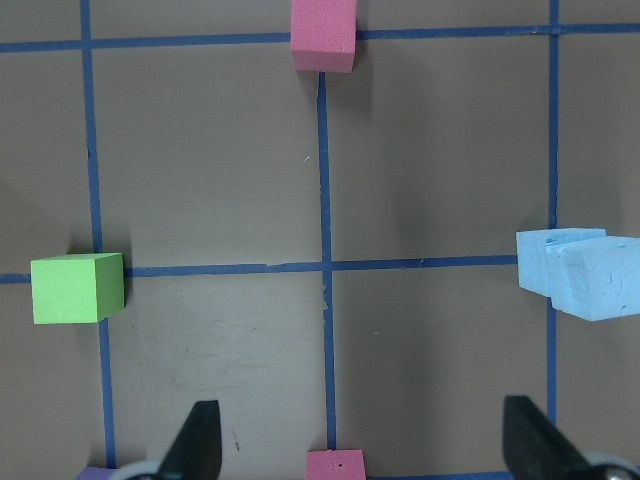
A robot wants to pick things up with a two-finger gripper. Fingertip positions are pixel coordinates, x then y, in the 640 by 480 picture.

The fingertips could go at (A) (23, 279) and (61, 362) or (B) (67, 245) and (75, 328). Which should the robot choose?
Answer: B

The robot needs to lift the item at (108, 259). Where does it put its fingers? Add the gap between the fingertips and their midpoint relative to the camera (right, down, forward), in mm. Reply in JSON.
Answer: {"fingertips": [[69, 245], [96, 327]], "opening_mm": 85, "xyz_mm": [-236, 44, 457]}

